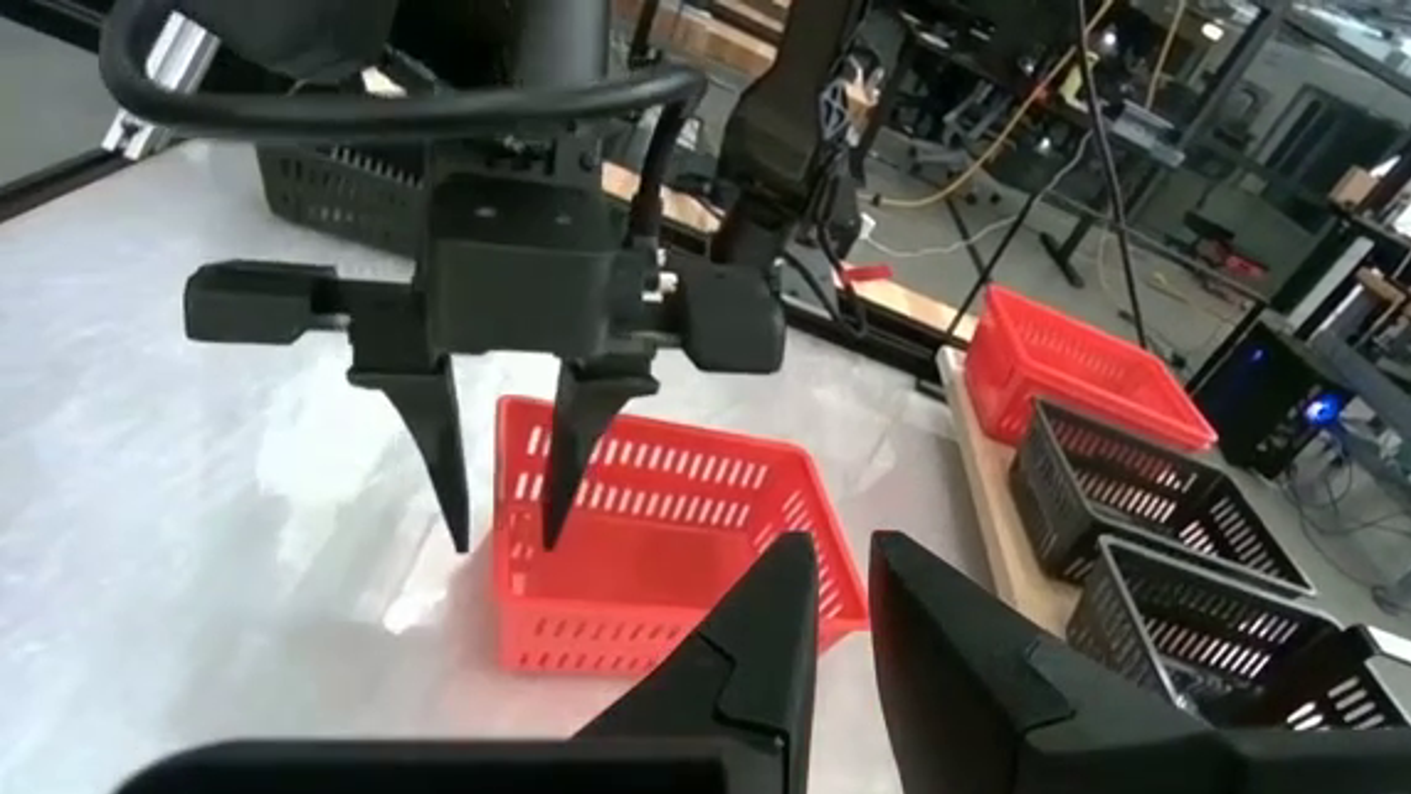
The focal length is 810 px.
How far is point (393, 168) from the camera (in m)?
0.539
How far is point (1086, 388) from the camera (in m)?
0.472
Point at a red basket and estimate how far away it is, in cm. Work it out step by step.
Location: (1039, 371)
Endpoints: (970, 350), (1201, 451)
Span in pixels = √((1201 - 970)² + (451 - 350)²) = 252 px
True span ≈ 15.7 cm
Depth = focal length × true span / span in pixels = 810 × 15.7 / 252 = 50.5 cm
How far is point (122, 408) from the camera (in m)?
0.319
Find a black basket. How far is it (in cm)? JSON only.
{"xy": [1224, 649], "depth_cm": 40.4}
